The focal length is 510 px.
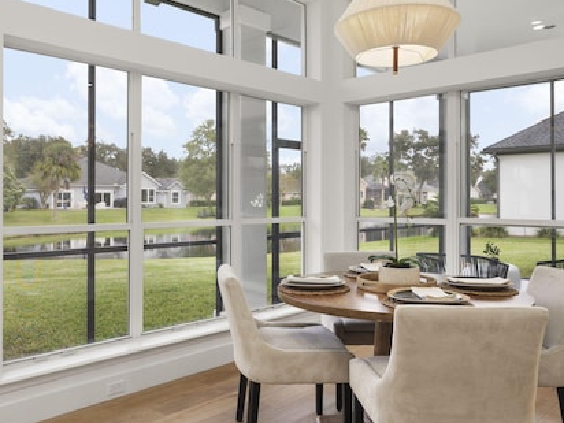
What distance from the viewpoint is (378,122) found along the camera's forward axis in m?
4.68

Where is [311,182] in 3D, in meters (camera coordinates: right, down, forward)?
(0.27, -0.27, 4.78)

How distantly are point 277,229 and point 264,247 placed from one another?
0.22 meters

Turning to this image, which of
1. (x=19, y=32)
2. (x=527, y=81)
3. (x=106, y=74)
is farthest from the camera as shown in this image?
(x=527, y=81)

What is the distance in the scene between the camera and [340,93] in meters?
4.70

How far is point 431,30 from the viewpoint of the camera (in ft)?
8.10

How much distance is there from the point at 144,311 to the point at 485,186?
275 cm

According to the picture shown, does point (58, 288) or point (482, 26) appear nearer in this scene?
point (58, 288)

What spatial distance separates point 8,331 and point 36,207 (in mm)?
724

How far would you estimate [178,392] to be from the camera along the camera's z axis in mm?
3237

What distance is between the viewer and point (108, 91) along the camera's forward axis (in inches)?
127

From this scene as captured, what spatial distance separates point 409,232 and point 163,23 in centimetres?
263

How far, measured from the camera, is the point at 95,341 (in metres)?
3.21

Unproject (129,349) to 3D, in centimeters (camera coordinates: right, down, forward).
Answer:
(-98, 88, 320)

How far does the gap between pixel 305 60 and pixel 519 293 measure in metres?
2.99

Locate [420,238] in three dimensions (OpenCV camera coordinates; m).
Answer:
(1.16, 0.23, 4.41)

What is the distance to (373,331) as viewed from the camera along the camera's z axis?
310 centimetres

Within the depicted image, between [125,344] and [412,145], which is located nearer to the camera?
[125,344]

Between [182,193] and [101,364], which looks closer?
[101,364]

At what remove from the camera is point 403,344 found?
5.84 ft

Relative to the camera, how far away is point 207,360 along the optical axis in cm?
366

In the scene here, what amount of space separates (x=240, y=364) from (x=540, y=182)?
264 cm

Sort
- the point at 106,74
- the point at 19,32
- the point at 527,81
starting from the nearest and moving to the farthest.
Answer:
1. the point at 19,32
2. the point at 106,74
3. the point at 527,81
